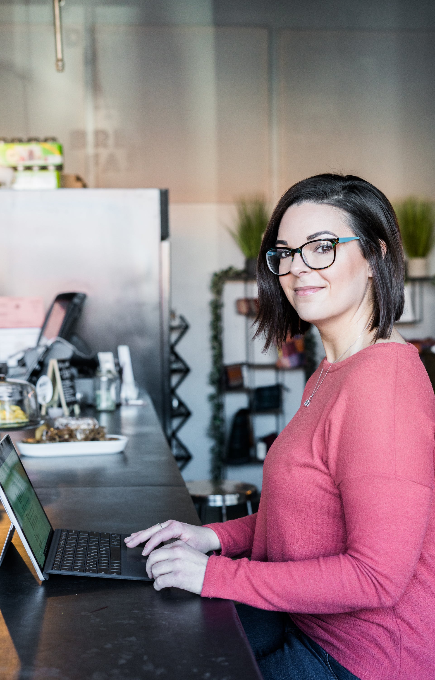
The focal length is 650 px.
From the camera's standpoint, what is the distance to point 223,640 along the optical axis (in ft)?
2.62

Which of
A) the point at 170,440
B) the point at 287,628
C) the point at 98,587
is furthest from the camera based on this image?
the point at 170,440

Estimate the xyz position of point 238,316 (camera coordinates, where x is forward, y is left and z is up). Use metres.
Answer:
(5.11, -0.16, 0.19)

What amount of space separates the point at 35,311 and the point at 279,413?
2.42m

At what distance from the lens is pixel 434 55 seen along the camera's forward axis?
5121 millimetres

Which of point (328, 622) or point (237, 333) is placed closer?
point (328, 622)

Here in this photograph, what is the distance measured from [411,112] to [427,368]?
2.07 meters

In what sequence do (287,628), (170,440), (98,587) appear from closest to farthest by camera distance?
(98,587) < (287,628) < (170,440)

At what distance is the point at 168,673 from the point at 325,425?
17.8 inches

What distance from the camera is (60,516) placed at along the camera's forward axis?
125 centimetres

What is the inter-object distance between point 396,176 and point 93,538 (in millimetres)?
4689

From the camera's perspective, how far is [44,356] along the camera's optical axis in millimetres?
2633

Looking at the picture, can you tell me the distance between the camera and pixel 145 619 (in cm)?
85

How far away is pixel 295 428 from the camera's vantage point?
3.76 ft

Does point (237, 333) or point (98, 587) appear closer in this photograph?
point (98, 587)

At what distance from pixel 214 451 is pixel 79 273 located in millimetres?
2177

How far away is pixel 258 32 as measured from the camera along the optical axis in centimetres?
495

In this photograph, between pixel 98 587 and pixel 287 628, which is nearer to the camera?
pixel 98 587

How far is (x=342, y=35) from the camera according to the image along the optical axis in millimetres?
5020

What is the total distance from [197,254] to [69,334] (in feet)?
6.86

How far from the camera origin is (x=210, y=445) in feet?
17.0

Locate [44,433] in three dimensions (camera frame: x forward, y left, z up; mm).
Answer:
(1877, 503, -271)

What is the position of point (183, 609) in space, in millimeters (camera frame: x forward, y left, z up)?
(891, 46, -371)
